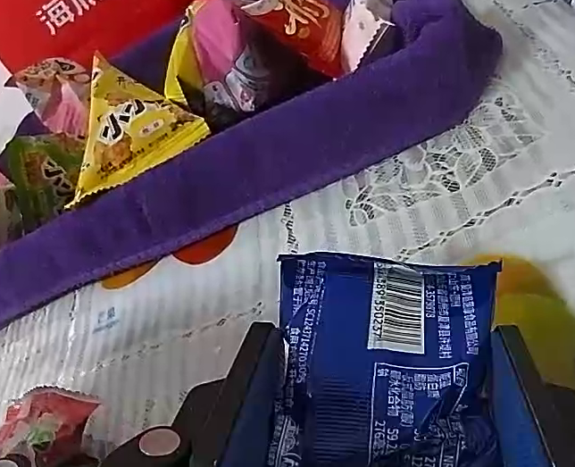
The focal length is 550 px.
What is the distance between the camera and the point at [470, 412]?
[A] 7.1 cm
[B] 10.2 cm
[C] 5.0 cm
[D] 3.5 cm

[B]

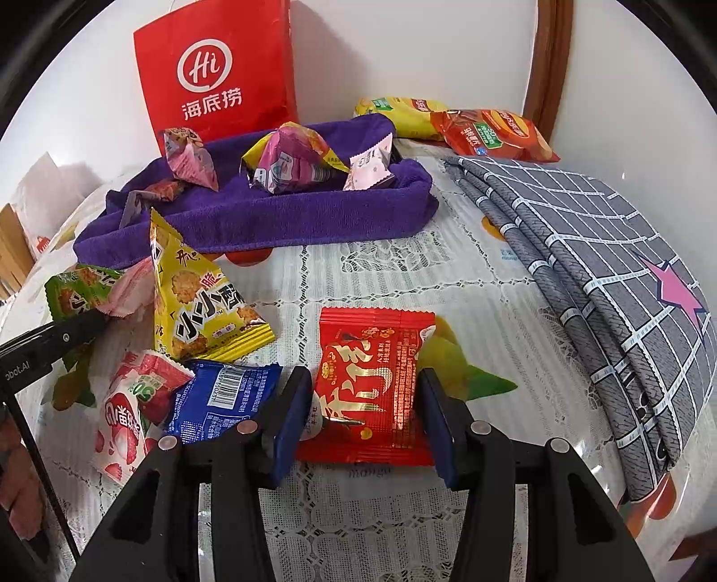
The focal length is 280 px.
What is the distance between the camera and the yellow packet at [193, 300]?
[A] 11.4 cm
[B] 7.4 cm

[A]

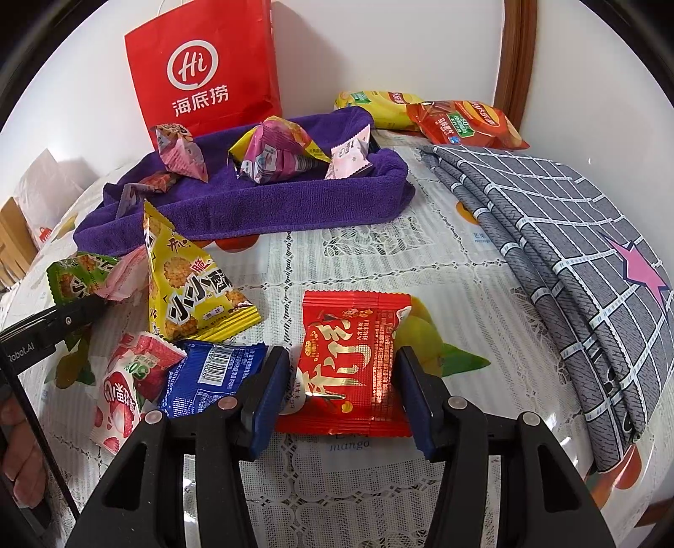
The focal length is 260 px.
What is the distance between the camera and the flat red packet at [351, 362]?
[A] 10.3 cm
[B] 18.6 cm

[A]

